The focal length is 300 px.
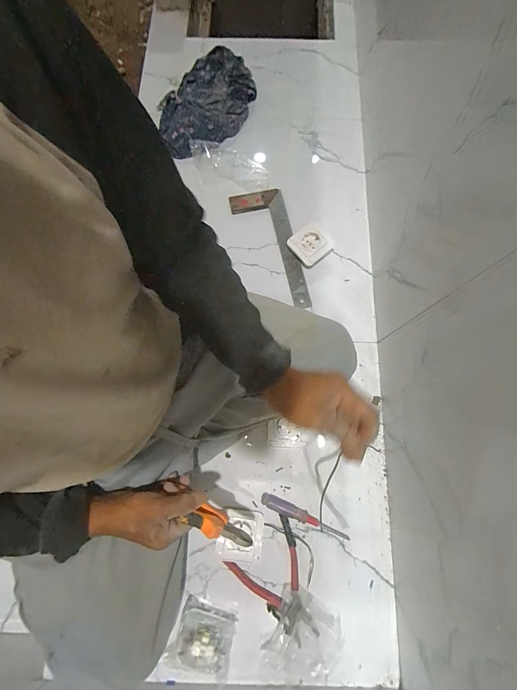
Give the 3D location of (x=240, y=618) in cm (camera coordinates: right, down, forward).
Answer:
(-3.1, 47.1, 51.4)

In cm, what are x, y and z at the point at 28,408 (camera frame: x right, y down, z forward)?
(-16.9, 4.7, 22.0)

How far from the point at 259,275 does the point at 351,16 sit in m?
0.930

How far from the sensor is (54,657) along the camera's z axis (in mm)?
391

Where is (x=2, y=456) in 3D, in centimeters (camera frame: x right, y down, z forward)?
(-19.3, 8.4, 22.6)

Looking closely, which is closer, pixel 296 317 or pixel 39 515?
pixel 39 515

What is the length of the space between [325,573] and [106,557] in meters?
0.371

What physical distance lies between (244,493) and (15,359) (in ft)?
1.579

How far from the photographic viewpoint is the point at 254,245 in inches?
27.43

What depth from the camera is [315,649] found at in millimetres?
498

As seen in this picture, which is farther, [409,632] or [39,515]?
[409,632]

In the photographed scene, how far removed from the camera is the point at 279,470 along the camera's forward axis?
0.572 meters

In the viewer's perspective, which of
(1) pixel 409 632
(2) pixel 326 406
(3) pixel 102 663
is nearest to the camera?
(2) pixel 326 406

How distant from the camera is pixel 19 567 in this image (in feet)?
1.249

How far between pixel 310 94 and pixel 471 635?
45.34 inches

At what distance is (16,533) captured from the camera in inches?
13.23

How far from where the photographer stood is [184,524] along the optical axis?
0.403 meters

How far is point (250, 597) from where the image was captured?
525 millimetres

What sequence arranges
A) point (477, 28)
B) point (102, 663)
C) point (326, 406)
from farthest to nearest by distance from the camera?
1. point (477, 28)
2. point (102, 663)
3. point (326, 406)

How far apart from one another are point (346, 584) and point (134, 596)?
0.358 m

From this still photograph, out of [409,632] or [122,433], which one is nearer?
[122,433]

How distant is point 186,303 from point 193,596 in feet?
1.694

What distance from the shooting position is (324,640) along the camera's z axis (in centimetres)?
50.5
